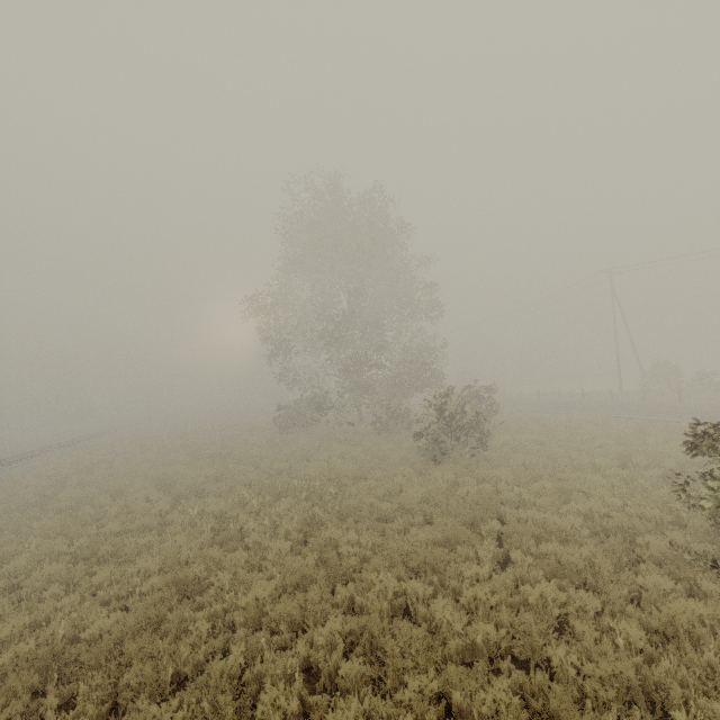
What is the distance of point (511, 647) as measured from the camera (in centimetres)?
536

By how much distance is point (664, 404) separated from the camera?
24406mm

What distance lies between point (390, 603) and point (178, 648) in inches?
143

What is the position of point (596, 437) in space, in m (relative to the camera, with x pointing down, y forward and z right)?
(3.68, 17.20, 11.32)

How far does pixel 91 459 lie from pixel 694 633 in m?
30.7

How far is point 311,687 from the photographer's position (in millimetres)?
5105

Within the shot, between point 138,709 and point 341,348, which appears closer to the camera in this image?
point 138,709

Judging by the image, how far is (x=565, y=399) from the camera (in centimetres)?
3281

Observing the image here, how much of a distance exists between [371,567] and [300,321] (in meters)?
23.7

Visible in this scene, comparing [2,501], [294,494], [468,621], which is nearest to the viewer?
[468,621]

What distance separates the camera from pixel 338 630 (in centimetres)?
568

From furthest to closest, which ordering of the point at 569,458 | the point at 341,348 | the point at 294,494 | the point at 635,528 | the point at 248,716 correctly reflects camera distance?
the point at 341,348, the point at 569,458, the point at 294,494, the point at 635,528, the point at 248,716

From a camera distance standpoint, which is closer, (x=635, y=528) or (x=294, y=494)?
(x=635, y=528)

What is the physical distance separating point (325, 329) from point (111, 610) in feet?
67.1

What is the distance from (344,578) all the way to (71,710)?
431cm

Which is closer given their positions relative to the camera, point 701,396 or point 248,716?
point 248,716

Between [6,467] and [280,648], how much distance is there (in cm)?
2794

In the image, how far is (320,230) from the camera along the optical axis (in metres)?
26.9

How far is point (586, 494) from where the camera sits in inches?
412

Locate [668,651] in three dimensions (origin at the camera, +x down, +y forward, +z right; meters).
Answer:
(3.86, 4.77, 4.09)

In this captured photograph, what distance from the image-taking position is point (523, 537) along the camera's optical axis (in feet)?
27.5

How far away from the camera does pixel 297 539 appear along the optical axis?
30.5 feet

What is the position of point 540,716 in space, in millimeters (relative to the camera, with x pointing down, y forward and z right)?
(4339, 4387, 2200)
